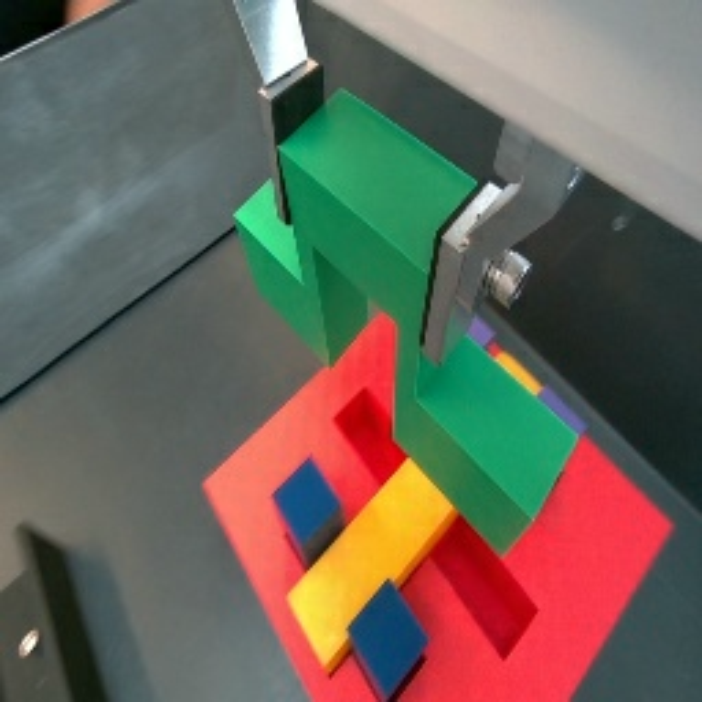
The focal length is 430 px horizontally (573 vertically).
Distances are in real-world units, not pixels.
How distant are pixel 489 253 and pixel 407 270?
1.03 inches

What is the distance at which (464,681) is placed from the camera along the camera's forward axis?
250 mm

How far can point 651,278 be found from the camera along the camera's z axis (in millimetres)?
294

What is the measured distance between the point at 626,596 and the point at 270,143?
0.287 metres

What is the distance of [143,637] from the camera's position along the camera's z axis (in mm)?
322

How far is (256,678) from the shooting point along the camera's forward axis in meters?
0.305

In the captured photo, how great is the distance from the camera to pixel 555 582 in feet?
0.885

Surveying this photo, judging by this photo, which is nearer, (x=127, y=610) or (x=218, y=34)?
(x=127, y=610)

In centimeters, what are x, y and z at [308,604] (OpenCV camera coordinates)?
(-2.0, 11.1, 24.8)

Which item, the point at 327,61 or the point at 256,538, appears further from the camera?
the point at 327,61

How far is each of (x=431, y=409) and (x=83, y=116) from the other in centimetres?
45.2

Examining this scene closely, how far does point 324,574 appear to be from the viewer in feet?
0.836

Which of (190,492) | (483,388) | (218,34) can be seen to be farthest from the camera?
(218,34)

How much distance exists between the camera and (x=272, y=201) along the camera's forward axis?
0.210 meters

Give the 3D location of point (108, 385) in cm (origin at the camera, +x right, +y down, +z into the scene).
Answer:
(-23.3, 2.6, 42.2)

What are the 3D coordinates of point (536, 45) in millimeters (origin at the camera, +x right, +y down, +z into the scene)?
(29, -34, 64)

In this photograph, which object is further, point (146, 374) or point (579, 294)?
point (146, 374)

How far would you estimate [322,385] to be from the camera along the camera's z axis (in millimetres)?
343

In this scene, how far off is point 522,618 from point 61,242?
19.13 inches

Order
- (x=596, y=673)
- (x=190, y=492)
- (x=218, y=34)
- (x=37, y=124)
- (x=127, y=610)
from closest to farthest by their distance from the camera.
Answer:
1. (x=596, y=673)
2. (x=127, y=610)
3. (x=190, y=492)
4. (x=37, y=124)
5. (x=218, y=34)

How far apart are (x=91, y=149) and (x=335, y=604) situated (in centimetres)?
41.8

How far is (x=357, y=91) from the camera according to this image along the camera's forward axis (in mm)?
480

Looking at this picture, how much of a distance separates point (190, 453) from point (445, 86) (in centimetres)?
34.1
